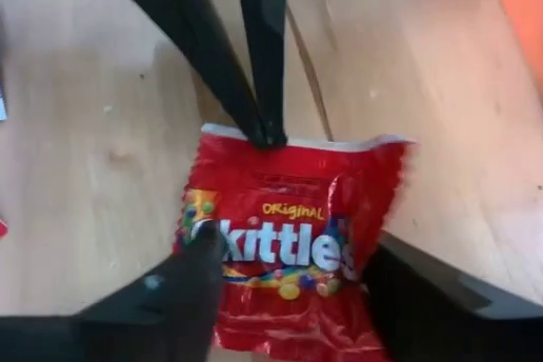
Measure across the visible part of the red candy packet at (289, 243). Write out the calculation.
Physical size: about 6.3 cm
Edges: (282, 359), (296, 141)
Size in pixels = sqrt((296 - 282)^2 + (359 - 141)^2) = 218 px
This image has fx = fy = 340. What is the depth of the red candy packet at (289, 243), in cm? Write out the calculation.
Depth = focal length * physical size / size in pixels = 340 * 6.3 / 218 = 9.8 cm
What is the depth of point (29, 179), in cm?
11.0
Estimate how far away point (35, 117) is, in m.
0.115
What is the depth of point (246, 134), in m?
0.106
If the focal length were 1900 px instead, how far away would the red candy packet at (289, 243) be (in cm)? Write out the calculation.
Depth = focal length * physical size / size in pixels = 1900 * 6.3 / 218 = 54.9 cm
